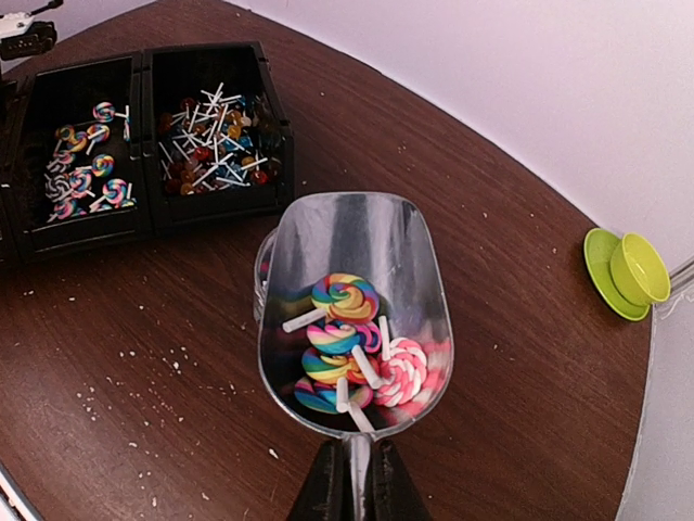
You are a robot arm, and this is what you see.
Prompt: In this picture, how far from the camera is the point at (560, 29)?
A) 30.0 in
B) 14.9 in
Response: B

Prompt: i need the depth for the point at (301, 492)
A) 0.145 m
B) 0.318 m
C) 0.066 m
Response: C

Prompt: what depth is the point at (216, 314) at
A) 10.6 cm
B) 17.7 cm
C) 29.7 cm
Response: C

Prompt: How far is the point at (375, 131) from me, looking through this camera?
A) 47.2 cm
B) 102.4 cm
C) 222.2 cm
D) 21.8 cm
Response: A

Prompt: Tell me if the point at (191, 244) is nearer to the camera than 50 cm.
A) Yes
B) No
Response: A

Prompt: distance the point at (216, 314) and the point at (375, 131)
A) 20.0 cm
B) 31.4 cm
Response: B

